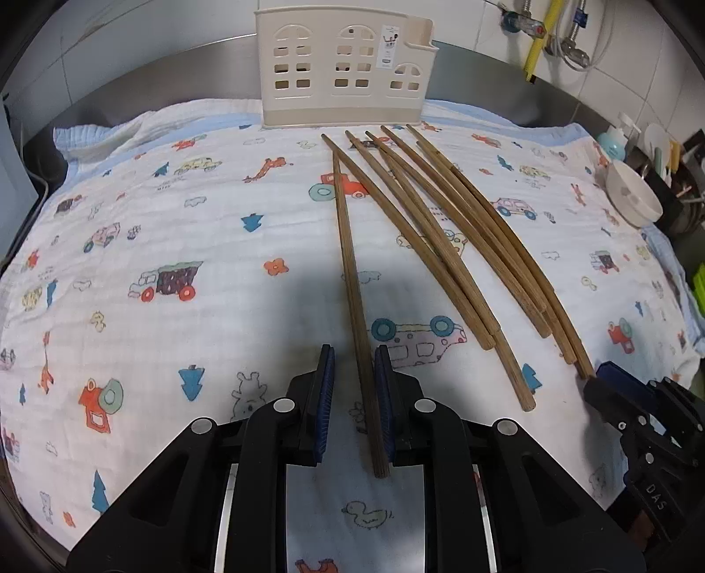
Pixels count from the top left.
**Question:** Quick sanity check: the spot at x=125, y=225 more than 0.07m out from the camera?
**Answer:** Yep

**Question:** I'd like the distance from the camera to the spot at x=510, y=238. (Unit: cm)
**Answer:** 18.2cm

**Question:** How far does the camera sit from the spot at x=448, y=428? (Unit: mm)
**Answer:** 67mm

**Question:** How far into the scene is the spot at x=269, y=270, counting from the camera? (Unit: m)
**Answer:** 0.152m

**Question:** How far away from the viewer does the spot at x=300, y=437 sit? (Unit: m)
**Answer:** 0.070m

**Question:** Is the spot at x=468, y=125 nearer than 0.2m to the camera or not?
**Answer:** Nope

